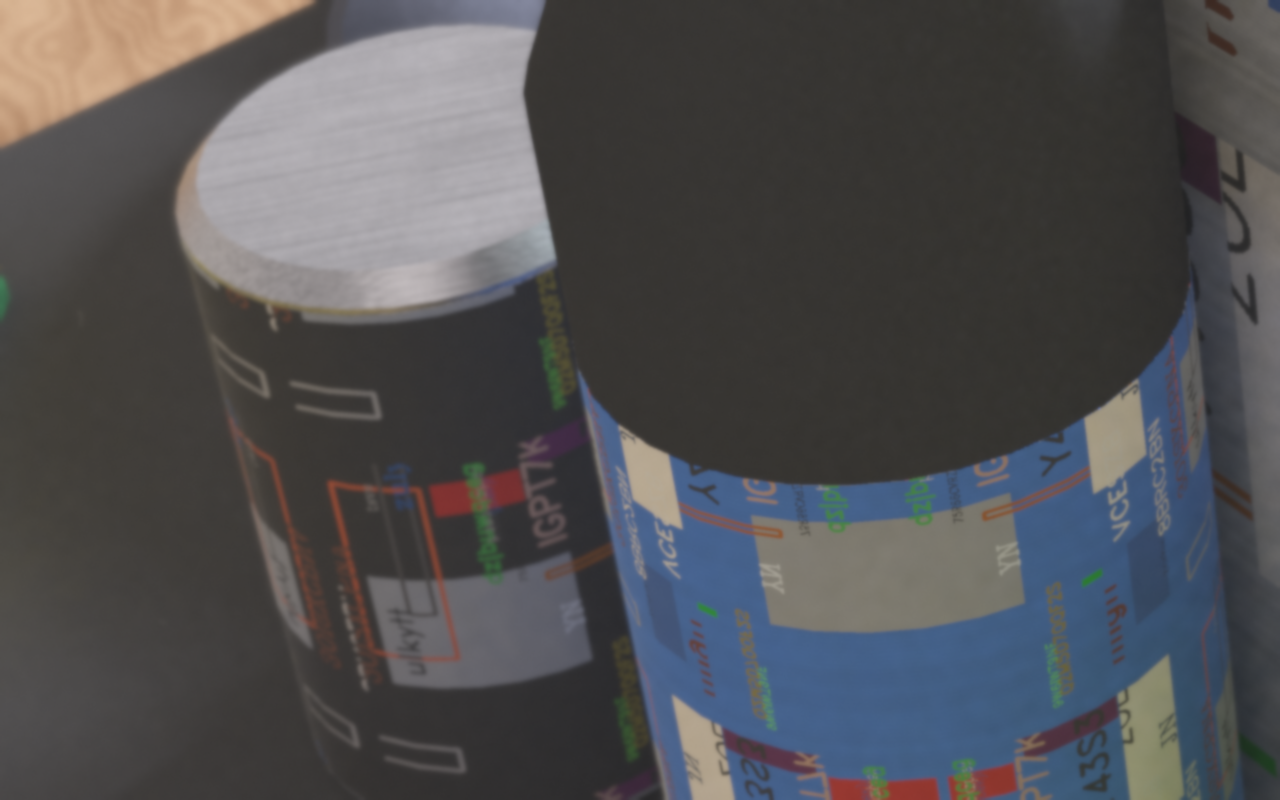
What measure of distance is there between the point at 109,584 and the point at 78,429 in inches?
1.92

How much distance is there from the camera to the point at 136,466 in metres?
0.788

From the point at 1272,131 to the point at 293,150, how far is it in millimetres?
188

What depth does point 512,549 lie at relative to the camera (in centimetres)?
65.4

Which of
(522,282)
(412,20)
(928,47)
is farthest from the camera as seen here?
(412,20)

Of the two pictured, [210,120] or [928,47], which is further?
[210,120]

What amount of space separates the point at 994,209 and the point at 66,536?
0.326 metres

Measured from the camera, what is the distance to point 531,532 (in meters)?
0.652

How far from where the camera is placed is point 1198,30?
52.4 cm

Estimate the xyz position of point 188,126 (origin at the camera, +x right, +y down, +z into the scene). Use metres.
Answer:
(-0.091, -0.055, 0.880)

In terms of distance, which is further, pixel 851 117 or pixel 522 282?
pixel 522 282

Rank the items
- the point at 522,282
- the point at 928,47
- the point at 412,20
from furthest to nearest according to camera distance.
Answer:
the point at 412,20, the point at 522,282, the point at 928,47

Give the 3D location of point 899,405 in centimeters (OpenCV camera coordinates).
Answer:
(3.0, 0.1, 49.6)

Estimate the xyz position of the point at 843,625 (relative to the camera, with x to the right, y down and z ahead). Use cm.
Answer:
(2.4, 2.7, 51.7)

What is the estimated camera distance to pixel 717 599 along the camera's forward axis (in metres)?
0.523

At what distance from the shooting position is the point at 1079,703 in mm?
528

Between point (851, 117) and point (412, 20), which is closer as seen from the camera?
point (851, 117)

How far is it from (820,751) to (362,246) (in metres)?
0.137

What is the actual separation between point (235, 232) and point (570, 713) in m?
0.093

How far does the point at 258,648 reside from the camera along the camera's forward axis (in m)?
0.740

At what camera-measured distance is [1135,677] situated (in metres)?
0.532

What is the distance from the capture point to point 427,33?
26.72 inches

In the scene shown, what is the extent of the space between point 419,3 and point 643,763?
210 mm
